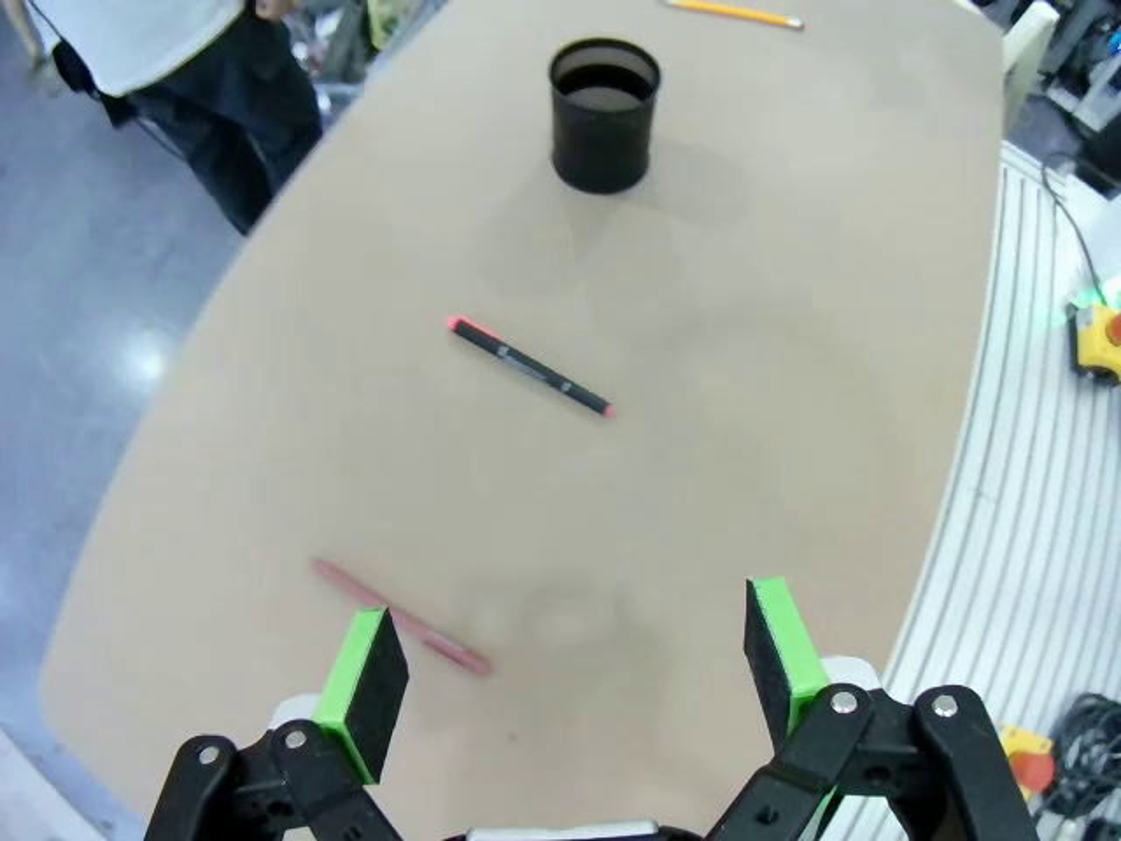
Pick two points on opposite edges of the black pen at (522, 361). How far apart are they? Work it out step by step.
Physical size ≈ 13.9 cm
Endpoints: (449, 319), (614, 415)
Apparent size = sqrt((614 - 449)^2 + (415 - 319)^2) = 191 px
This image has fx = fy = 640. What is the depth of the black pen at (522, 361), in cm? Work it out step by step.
Distance from the camera = focal length * physical size / apparent size = 640 * 13.9 / 191 = 46.6 cm
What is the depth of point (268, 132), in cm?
101.1
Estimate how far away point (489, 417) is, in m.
0.448
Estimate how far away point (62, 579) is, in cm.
136.0
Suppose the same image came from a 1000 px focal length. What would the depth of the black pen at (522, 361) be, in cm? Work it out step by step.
Distance from the camera = focal length * physical size / apparent size = 1000 * 13.9 / 191 = 72.8 cm
